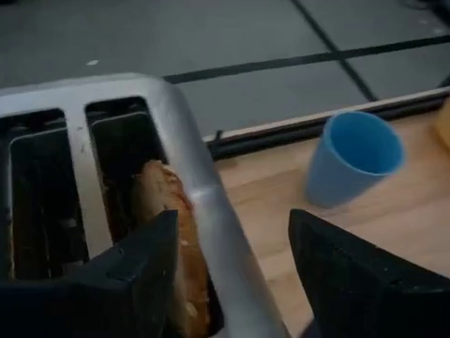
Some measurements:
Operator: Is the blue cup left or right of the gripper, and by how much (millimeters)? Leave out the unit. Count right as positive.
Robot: 153
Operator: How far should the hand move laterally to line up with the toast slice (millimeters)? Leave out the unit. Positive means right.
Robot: -34
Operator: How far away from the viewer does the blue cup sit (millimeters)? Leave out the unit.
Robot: 333
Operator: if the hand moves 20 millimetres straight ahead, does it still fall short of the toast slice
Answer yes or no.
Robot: Yes
